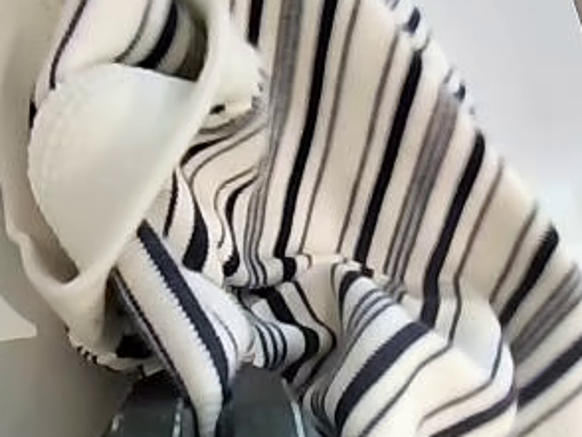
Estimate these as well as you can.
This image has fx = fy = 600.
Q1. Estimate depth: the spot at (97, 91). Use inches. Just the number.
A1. 3.7

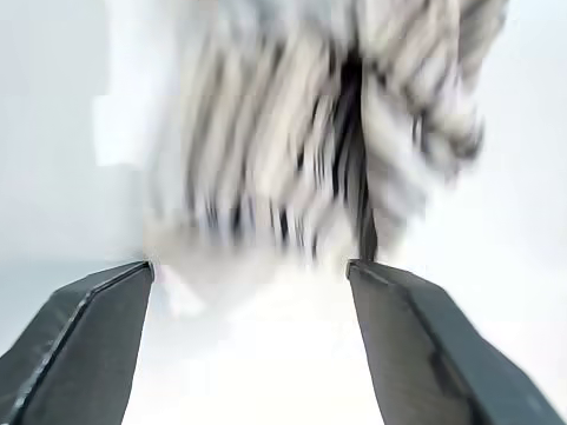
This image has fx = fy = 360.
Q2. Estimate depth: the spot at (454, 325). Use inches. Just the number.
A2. 2.5

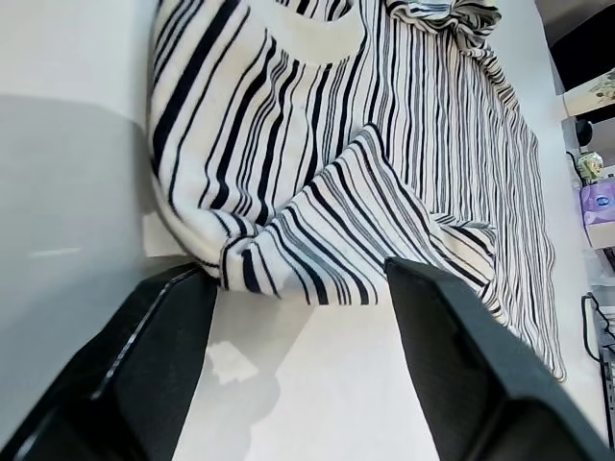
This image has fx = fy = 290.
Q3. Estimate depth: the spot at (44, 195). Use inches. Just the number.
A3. 2.9

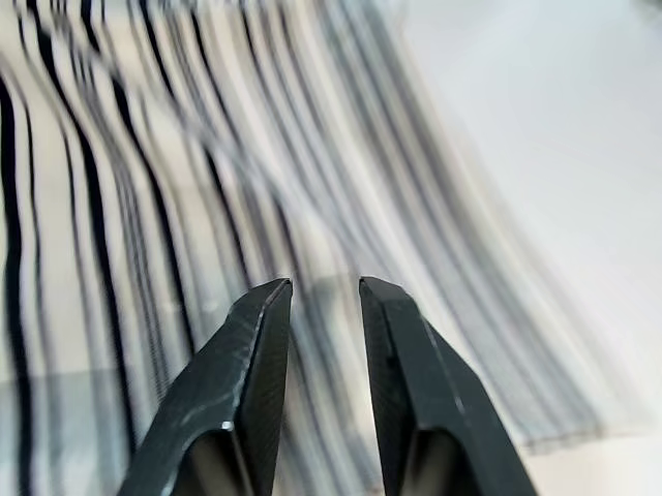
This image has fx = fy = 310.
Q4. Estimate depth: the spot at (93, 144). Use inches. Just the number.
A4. 4.6

